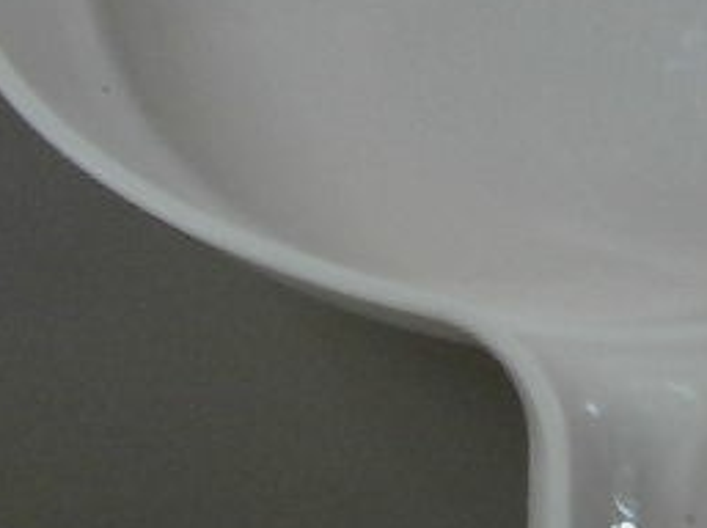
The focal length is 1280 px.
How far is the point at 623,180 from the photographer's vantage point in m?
0.230

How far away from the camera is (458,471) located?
26.5 centimetres

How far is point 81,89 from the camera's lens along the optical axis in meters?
0.214

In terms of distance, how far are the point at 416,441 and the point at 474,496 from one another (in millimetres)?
16

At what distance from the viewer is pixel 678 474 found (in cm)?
15.5

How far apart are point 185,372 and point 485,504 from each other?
6.7 centimetres

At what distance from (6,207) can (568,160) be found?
0.116 metres

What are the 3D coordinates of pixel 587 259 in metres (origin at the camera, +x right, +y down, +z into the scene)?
(0.042, -0.001, 0.228)

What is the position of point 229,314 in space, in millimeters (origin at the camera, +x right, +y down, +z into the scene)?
(-25, 10, 270)

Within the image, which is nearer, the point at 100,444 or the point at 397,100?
the point at 397,100

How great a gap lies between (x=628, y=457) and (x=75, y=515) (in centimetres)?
14.4

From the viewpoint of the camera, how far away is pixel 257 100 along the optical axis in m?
0.238

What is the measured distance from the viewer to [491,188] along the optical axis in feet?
0.766

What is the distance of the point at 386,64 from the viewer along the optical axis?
0.238 m

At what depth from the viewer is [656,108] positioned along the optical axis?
0.232 metres

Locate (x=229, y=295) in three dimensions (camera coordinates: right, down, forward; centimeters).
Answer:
(-2.5, 0.6, 27.0)

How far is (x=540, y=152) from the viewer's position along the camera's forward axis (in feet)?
0.764

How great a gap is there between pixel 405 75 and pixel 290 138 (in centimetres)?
2.4

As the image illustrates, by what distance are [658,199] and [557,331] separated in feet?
0.244
